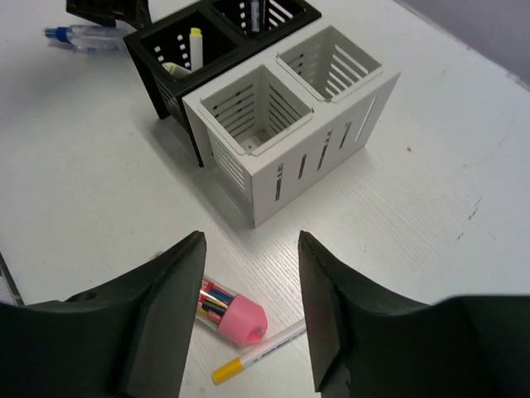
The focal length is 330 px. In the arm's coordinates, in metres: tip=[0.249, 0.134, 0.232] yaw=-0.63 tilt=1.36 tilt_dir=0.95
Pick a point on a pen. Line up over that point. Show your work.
Pen: pixel (295, 331)
Spot straight below the gripper: (258, 307)
Error right in the picture ≈ 0.038 m
Error up in the picture ≈ -0.018 m
Picture right, in the arm's axes = (cos(yaw), sin(yaw)) = (cos(-0.63), sin(-0.63)) = (0.808, -0.589)
Picture up, in the arm's axes = (-sin(yaw), cos(yaw)) = (0.589, 0.808)
Move = error right × picture right + error up × picture up = 0.038 × (0.808, -0.589) + (-0.018) × (0.589, 0.808) = (0.020, -0.037) m
New position = tip + move = (0.249, 0.134) + (0.020, -0.037) = (0.269, 0.097) m
Length of the move = √(0.020² + (-0.037)²) = 0.042 m
Already lined up (within 0.02 m)? 0.042 ≥ 0.02, so no
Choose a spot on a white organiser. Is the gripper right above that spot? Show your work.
White organiser: pixel (278, 120)
Spot straight below the gripper: (258, 307)
Error right in the picture ≈ 0.019 m
Error up in the picture ≈ 0.196 m
Picture right, in the arm's axes = (cos(yaw), sin(yaw)) = (cos(-0.63), sin(-0.63)) = (0.808, -0.589)
Picture up, in the arm's axes = (-sin(yaw), cos(yaw)) = (0.589, 0.808)
Move = error right × picture right + error up × picture up = 0.019 × (0.808, -0.589) + 0.196 × (0.589, 0.808) = (0.131, 0.147) m
New position = tip + move = (0.249, 0.134) + (0.131, 0.147) = (0.380, 0.281) m
Length of the move = √(0.131² + 0.147²) = 0.197 m
Lined up (within 0.02 m)? 0.197 ≥ 0.02, so no
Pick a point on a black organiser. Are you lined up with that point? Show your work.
Black organiser: pixel (230, 41)
Spot straight below the gripper: (258, 307)
Error right in the picture ≈ -0.033 m
Error up in the picture ≈ 0.251 m
Picture right, in the arm's axes = (cos(yaw), sin(yaw)) = (cos(-0.63), sin(-0.63)) = (0.808, -0.589)
Picture up, in the arm's axes = (-sin(yaw), cos(yaw)) = (0.589, 0.808)
Move = error right × picture right + error up × picture up = -0.033 × (0.808, -0.589) + 0.251 × (0.589, 0.808) = (0.121, 0.222) m
New position = tip + move = (0.249, 0.134) + (0.121, 0.222) = (0.370, 0.356) m
Length of the move = √(0.121² + 0.222²) = 0.253 m
Lined up (within 0.02 m)? 0.253 ≥ 0.02, so no
